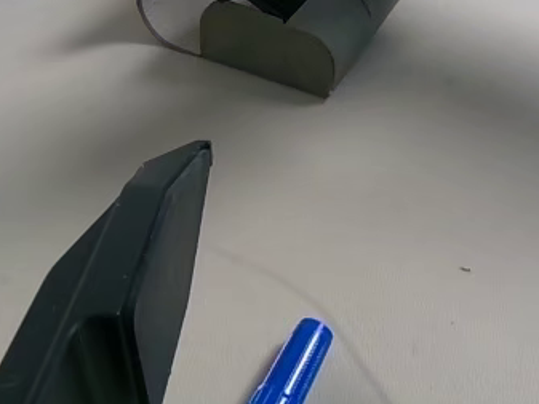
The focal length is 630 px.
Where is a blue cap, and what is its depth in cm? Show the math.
Pixel: (275, 403)
Opposite edges: (270, 370), (308, 394)
Size in pixels = √((308 - 270)² + (394 - 370)²) = 45 px
Actual size ≈ 1.1 cm
Depth = focal length · actual size / size in pixels = 630 · 1.1 / 45 = 15.4 cm
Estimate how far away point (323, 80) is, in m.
0.232
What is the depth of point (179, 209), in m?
0.102
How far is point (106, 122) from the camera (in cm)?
21.9
